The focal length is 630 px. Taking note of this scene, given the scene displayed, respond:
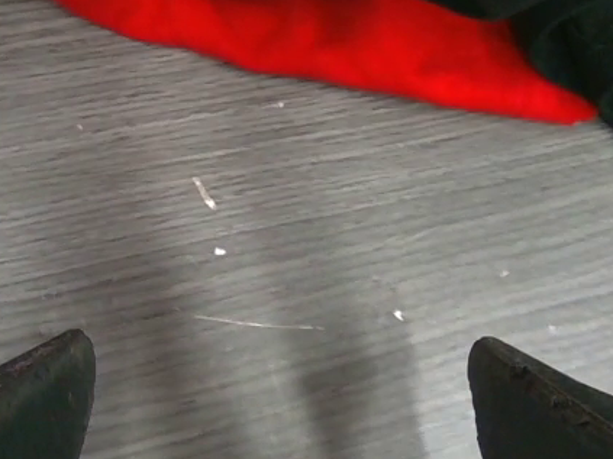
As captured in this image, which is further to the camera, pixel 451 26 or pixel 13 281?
pixel 451 26

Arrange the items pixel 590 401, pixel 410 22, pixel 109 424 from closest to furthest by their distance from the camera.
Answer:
pixel 590 401 < pixel 109 424 < pixel 410 22

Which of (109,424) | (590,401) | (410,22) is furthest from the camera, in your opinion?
(410,22)

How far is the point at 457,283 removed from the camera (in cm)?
19.1

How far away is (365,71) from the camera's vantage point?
0.619ft

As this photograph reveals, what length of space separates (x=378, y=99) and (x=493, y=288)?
69 millimetres

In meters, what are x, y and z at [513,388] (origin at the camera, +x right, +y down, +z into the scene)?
(0.040, 0.031, 0.120)

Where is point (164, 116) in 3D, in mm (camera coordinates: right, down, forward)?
(-42, -33, 187)

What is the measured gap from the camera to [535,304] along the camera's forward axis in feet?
0.635

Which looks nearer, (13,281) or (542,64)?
(13,281)

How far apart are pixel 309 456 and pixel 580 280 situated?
0.332ft

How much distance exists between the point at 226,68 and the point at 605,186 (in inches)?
5.01

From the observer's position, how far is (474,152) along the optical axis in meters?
0.202

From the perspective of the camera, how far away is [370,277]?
186mm

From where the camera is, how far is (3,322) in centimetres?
16.6

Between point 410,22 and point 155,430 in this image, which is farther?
point 410,22

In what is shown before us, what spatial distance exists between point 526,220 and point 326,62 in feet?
0.260

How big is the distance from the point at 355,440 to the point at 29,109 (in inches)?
5.24

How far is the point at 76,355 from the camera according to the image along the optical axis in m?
0.133

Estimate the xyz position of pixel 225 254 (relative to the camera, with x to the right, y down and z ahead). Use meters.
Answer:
(-0.023, 0.007, 0.180)

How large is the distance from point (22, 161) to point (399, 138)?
0.112 meters

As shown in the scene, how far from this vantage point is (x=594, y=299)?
19.7 centimetres

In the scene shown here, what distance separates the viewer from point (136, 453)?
163 mm
